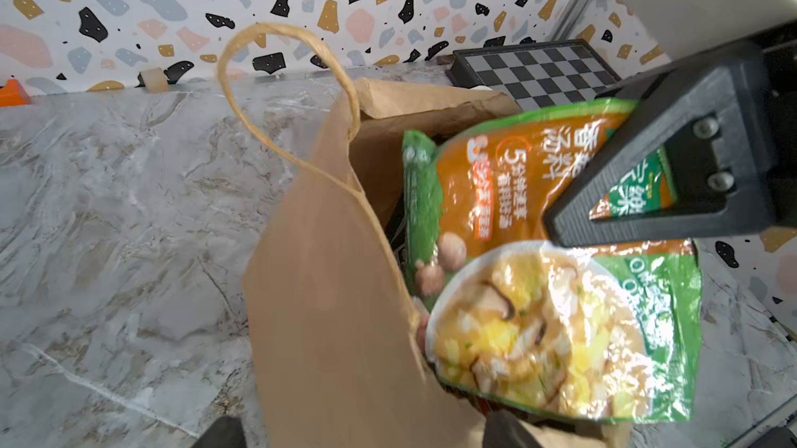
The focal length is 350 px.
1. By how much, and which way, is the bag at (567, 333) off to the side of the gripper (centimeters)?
7.7 right
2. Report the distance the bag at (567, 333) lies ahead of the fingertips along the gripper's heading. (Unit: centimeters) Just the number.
4.3
